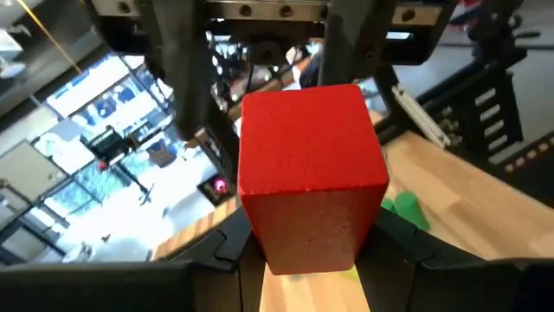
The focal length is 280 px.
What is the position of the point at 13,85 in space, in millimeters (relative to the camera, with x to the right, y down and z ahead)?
(-3486, -960, 3633)

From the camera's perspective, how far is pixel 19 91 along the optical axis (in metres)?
3.669

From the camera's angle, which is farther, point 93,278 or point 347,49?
point 347,49

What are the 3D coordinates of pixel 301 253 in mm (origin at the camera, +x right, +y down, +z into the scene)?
(7, 29, 85)

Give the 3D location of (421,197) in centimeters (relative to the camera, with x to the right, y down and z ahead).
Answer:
(22.7, 6.2, 44.9)

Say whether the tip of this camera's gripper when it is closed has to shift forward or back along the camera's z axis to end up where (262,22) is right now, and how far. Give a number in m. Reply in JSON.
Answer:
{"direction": "forward", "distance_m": 0.033}

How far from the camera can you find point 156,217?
12.069 ft

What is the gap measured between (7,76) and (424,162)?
196.74 inches

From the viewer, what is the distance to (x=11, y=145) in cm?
378.6

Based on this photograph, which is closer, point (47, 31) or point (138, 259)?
point (138, 259)

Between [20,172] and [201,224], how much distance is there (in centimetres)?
444.6

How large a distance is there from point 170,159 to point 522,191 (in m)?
4.678

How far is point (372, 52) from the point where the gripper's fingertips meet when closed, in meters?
0.084

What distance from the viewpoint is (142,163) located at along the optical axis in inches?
173.81

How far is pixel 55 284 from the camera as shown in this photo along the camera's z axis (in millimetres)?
36

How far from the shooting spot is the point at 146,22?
130mm

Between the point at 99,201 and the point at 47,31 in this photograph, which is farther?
the point at 99,201

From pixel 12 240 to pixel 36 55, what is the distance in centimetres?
233.6

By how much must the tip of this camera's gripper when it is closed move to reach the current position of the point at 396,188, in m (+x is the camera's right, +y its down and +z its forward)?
(0.196, 0.034, 0.387)

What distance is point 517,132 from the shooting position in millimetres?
622

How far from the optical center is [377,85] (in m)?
0.569

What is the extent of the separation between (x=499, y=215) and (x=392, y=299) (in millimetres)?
385

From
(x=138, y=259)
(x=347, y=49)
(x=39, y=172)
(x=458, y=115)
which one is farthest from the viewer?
(x=39, y=172)

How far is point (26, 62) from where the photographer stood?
359.5 cm

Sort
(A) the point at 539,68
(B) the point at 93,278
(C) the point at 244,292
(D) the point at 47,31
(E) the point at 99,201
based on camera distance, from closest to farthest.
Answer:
(B) the point at 93,278 < (C) the point at 244,292 < (A) the point at 539,68 < (D) the point at 47,31 < (E) the point at 99,201

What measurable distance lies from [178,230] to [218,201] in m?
0.981

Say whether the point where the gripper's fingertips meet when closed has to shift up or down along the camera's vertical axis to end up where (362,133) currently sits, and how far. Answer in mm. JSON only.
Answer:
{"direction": "up", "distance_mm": 25}
